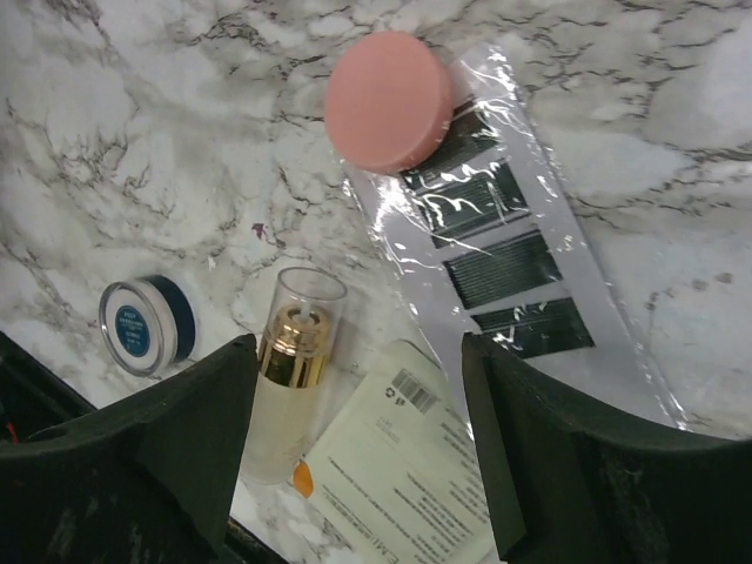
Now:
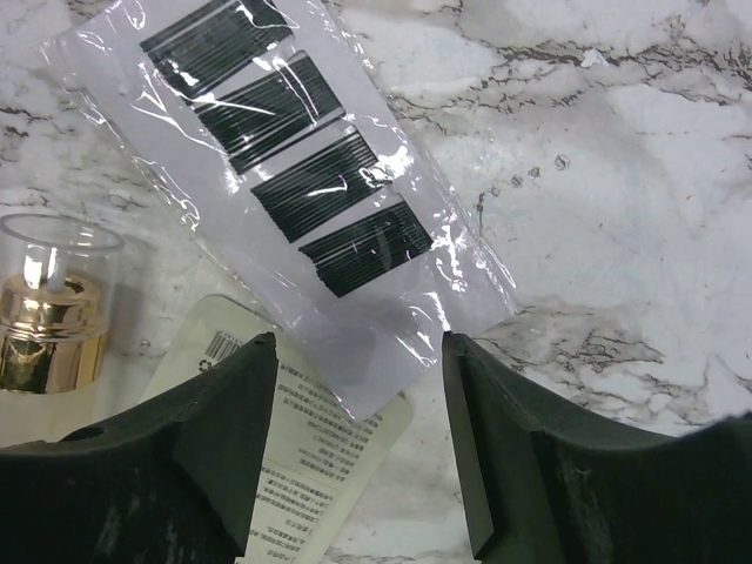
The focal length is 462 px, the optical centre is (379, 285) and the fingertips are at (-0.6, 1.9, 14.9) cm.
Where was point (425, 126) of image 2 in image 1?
[598, 224]
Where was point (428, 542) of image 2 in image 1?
out of view
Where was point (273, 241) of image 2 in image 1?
[452, 305]
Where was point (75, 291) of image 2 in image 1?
[314, 322]
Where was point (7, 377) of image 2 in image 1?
[269, 372]
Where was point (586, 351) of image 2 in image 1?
out of view
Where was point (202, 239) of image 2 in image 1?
[401, 294]
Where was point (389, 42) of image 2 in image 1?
[567, 149]
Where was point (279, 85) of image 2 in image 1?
[479, 185]
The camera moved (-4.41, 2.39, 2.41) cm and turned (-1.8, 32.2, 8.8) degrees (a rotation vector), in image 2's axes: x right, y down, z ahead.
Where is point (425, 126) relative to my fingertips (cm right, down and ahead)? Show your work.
In image 1: (598, 224)
Lens distortion: small
Corrected for the turn = (598, 224) rotated by (1.8, -32.2, -8.8) degrees = (313, 204)
Disparity in x = 313 - 425 = -112 px
Pixels from centre = 313 - 379 = -66 px
Depth = (focal length * move right - pixels from centre * move ahead) / disparity = (462 * (-4.41) - (-66) * 2.41) / (-112) = (-2037.42 - (-159.06)) / (-112) = -1878.36 / (-112) = 16.8 cm
Right of the camera = (x - centre x) * depth / focal length = (425 - 379) * 16.8 / 462 = 1.7 cm
Down from the camera = (y - centre y) * depth / focal length = (126 - 285) * 16.8 / 462 = -5.8 cm
From the fingertips = (right, down, depth) - fingertips = (1.7, -5.8, 16.8) - (-0.6, 1.9, 14.9) = (2.3, -7.7, 1.9) cm
Between the fingers? no
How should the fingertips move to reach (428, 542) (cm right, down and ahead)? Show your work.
In image 1: out of view, so can't triangulate
Depth ~ 21.7 cm
Right of the camera = (x - centre x) * depth / focal length = (428 - 379) * 21.7 / 462 = 2.3 cm
Down from the camera = (y - centre y) * depth / focal length = (542 - 285) * 21.7 / 462 = 12.1 cm
From the fingertips = (right, down, depth) - fingertips = (2.3, 12.1, 21.7) - (-0.6, 1.9, 14.9) = (2.9, 10.2, 6.8) cm
Between the fingers? no
